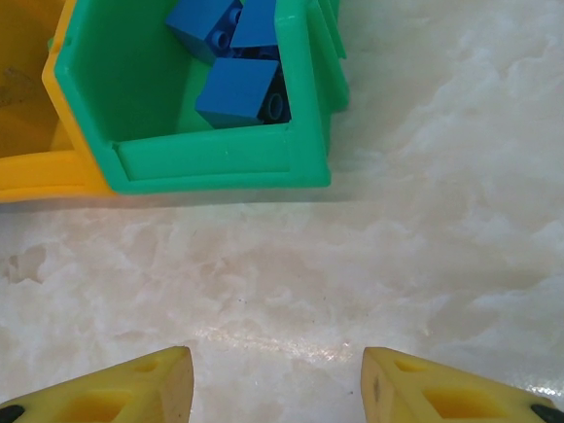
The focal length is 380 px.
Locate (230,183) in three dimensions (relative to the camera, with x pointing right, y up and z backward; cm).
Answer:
(-2.4, 1.3, -17.7)

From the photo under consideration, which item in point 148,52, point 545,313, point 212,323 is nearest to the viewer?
point 545,313

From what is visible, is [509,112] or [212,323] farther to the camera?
[212,323]

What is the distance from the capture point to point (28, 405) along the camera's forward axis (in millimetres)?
63

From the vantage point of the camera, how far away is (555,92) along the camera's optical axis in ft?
0.539

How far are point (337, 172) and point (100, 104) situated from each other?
0.399 ft

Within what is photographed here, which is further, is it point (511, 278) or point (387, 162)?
point (387, 162)

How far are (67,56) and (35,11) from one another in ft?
0.515

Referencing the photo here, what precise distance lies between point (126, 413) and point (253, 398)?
124 millimetres

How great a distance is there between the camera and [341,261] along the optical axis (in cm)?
17.7

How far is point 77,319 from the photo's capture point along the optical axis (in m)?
0.230

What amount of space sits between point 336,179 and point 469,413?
133mm

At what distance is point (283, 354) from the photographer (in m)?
0.173

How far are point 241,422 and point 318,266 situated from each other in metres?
0.079

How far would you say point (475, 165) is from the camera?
0.168 m

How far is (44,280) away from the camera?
25.3 centimetres

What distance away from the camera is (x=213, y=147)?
17.3 cm

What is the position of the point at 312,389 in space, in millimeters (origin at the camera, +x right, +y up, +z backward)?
(13, -77, -163)

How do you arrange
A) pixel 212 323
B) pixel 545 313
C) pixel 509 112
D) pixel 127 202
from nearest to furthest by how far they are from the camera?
pixel 545 313 → pixel 509 112 → pixel 212 323 → pixel 127 202

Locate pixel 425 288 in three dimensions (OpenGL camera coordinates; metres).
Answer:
(0.060, -0.032, -0.159)

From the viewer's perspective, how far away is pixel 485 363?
14.2cm

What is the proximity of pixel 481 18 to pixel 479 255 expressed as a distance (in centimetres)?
11.8

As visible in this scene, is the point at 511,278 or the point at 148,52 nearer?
the point at 511,278
